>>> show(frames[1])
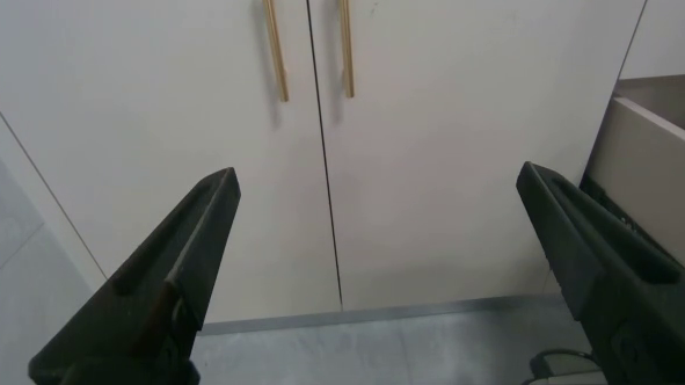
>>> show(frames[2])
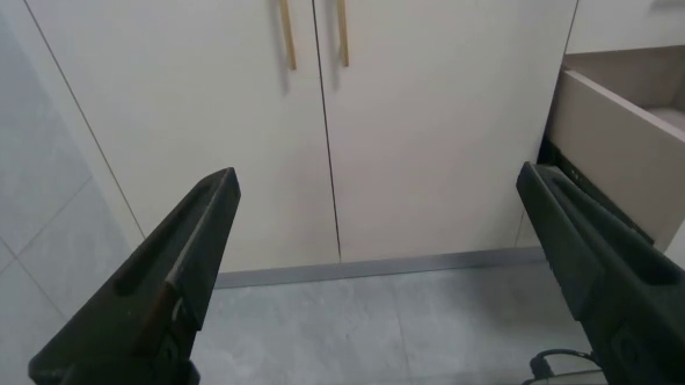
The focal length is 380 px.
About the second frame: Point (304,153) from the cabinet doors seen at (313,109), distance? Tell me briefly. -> About 8.9 cm apart.
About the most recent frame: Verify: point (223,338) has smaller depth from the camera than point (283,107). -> no
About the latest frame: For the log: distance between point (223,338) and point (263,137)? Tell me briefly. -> Roughly 49.1 cm in a straight line.
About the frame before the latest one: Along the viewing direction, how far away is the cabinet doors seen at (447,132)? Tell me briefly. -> The cabinet doors seen at (447,132) sit about 53.8 cm away.
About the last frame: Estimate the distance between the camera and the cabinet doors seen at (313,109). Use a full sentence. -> The camera is 65.6 cm from the cabinet doors seen at (313,109).
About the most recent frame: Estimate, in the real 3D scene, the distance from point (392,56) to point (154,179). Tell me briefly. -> Straight line: 48.2 cm.
